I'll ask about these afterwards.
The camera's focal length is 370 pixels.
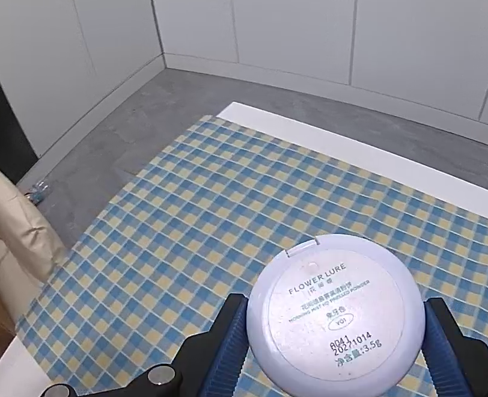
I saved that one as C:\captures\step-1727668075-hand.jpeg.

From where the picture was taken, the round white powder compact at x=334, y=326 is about 4.0 in away.
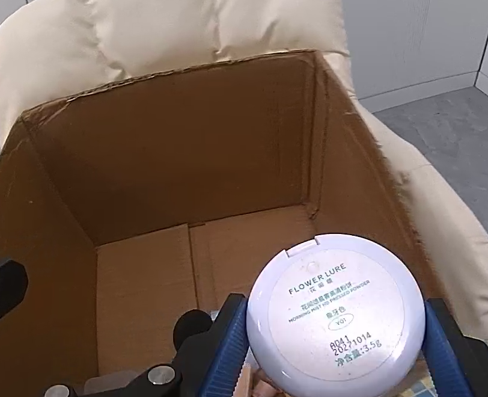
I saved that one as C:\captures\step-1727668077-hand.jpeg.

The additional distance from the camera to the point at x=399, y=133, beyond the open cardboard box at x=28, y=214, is 34.0 in.
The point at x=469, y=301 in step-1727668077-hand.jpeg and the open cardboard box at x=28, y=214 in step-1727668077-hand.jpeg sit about 16.3 in from each other.
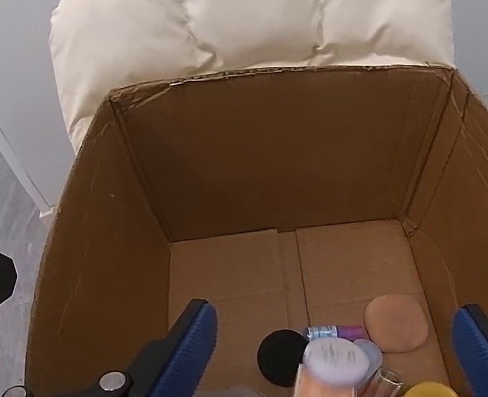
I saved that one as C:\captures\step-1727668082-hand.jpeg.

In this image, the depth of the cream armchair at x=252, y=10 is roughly 16.0 in.
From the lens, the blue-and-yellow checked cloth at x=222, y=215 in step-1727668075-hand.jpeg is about 17.1 in away.
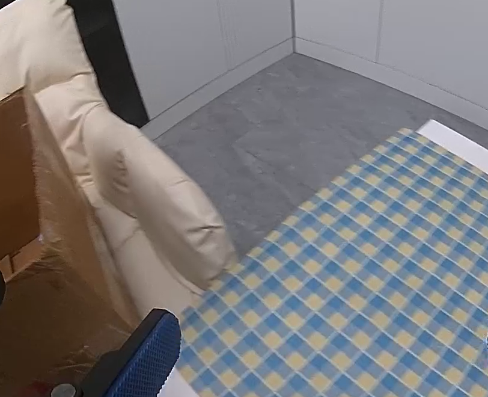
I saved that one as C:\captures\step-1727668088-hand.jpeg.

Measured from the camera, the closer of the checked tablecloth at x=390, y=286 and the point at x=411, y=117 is the checked tablecloth at x=390, y=286.
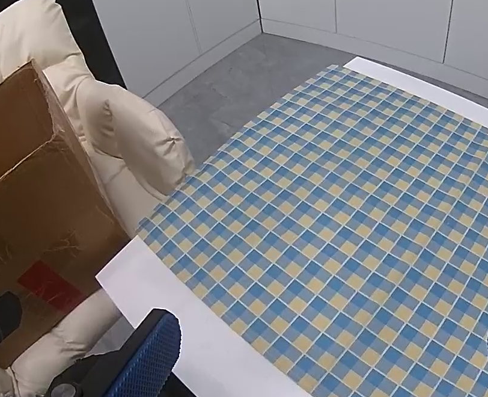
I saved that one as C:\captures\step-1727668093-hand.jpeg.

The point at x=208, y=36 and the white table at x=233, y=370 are 57.2 in apart.
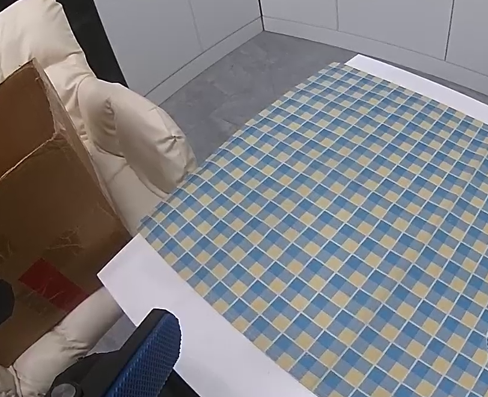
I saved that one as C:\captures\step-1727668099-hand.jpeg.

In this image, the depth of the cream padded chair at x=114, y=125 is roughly 22.1 in.
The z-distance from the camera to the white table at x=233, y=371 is 12.7 in.
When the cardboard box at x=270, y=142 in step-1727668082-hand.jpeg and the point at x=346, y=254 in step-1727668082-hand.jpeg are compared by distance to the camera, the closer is the cardboard box at x=270, y=142 in step-1727668082-hand.jpeg.
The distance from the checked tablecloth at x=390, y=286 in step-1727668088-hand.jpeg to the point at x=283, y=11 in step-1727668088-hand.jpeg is 54.5 in.
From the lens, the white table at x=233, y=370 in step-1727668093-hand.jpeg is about 12.7 in away.
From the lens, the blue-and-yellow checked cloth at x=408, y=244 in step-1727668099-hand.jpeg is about 14.0 in away.
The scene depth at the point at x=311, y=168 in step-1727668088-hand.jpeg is 43.1 in.
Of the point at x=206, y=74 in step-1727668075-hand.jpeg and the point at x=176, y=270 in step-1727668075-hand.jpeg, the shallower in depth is the point at x=176, y=270 in step-1727668075-hand.jpeg.
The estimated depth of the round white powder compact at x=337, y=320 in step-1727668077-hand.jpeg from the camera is 4.0 in.
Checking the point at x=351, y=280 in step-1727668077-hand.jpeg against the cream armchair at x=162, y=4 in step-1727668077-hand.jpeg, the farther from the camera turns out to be the cream armchair at x=162, y=4 in step-1727668077-hand.jpeg.
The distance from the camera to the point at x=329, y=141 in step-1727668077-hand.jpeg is 13.3 in.
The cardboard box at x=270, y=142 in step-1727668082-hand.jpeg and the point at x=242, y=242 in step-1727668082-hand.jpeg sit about 5.6 in from each other.
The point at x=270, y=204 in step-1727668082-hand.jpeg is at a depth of 15.4 in.
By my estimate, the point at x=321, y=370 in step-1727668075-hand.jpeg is 3.8 in from the camera.
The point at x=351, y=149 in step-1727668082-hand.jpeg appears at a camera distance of 13.0 in.
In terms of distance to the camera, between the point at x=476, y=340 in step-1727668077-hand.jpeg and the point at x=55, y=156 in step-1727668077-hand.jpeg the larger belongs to the point at x=55, y=156 in step-1727668077-hand.jpeg.
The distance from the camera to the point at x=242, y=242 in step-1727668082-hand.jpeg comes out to 16.7 in.
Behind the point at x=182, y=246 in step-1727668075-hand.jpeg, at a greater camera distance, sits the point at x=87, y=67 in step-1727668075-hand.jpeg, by 34.9 in.
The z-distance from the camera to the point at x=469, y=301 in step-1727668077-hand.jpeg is 10.8 in.
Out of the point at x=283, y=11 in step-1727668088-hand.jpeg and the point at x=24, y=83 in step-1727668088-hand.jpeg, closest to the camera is the point at x=24, y=83 in step-1727668088-hand.jpeg.
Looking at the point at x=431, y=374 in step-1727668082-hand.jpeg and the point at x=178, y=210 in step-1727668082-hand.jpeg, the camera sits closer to the point at x=431, y=374 in step-1727668082-hand.jpeg.
